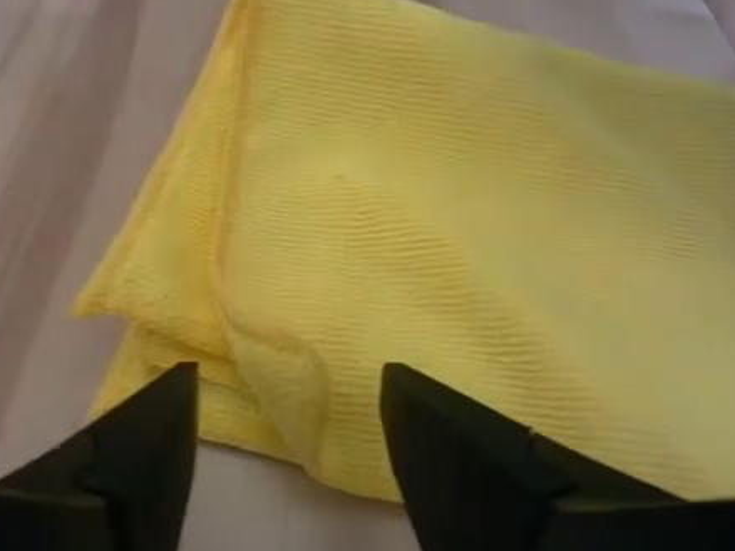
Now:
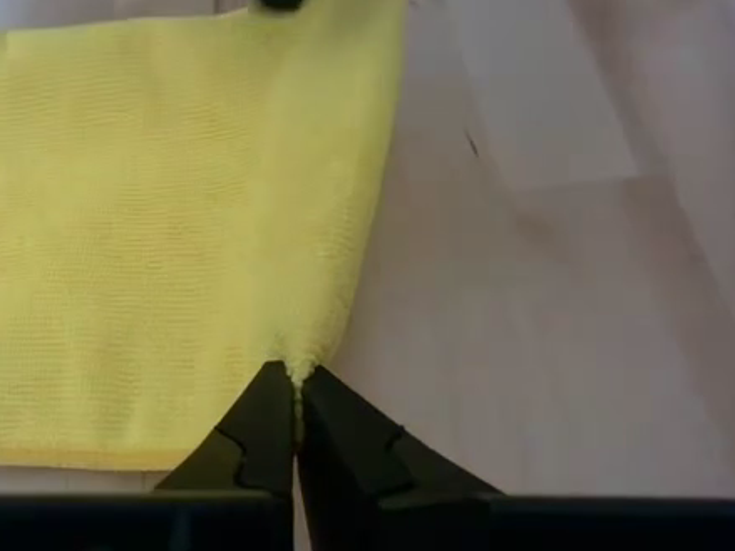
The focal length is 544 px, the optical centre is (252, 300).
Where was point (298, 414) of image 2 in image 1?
on the gripper
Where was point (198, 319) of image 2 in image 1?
hidden
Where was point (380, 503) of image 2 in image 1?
on the gripper
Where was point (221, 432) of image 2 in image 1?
on the gripper
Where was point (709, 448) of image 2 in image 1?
out of view
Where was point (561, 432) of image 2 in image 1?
out of view
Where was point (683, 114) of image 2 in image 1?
out of view
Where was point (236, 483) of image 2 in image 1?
on the gripper
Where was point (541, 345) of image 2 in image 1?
out of view
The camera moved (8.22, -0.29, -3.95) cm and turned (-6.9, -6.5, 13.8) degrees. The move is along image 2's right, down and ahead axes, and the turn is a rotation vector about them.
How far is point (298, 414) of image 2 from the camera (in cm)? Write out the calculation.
In image 1: it moves with the camera, so can't triangulate
Depth by eye: about 8.6 cm
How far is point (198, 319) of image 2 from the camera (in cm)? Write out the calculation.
In image 1: hidden, so can't triangulate
Depth by eye: about 16.0 cm
